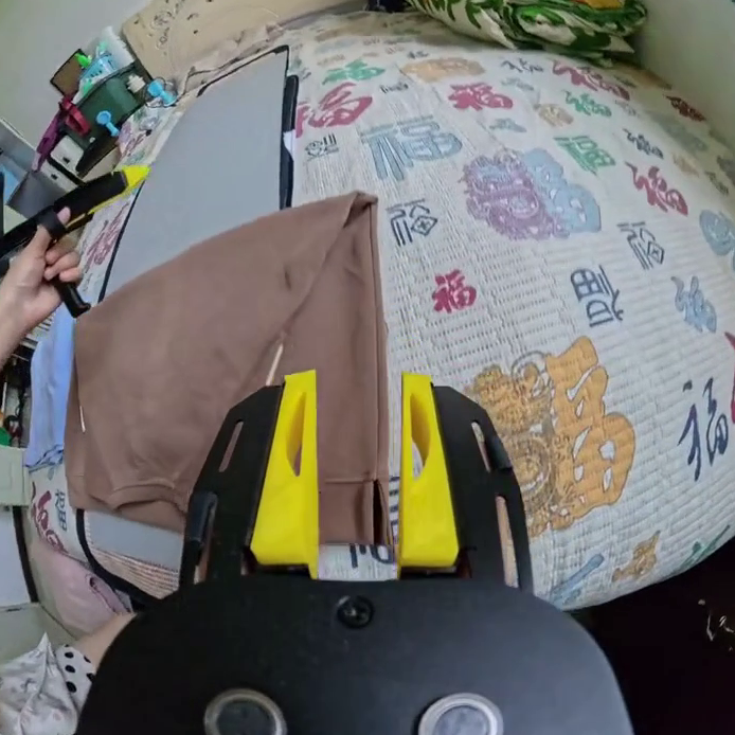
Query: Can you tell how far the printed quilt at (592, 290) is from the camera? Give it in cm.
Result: Approx. 37.0 centimetres.
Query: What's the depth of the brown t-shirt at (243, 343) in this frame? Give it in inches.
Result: Approx. 17.4 inches.
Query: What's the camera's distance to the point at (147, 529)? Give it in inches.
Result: Approx. 15.8 inches.
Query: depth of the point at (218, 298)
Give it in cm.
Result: Approx. 46.6 centimetres.
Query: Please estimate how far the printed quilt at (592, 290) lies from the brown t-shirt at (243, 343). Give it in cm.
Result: Approx. 54.2 centimetres.
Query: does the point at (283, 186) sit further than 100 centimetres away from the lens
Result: Nope.
